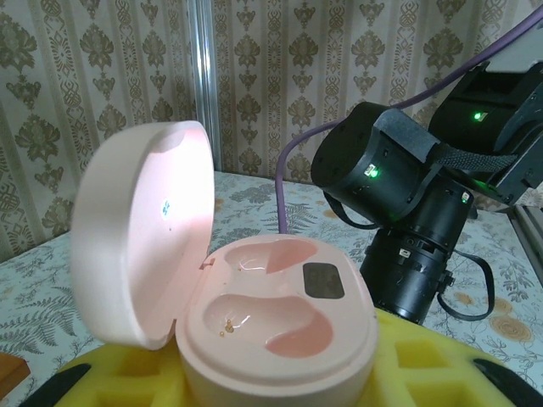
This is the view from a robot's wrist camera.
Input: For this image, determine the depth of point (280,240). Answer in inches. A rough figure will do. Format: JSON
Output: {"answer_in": 4}
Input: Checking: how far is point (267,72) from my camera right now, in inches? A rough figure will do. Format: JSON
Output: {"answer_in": 31}
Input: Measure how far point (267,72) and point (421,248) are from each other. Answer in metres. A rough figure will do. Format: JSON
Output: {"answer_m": 0.66}
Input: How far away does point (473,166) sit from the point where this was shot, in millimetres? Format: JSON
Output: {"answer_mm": 215}
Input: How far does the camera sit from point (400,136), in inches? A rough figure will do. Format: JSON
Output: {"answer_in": 8}
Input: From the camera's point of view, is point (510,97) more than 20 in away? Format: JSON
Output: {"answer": false}
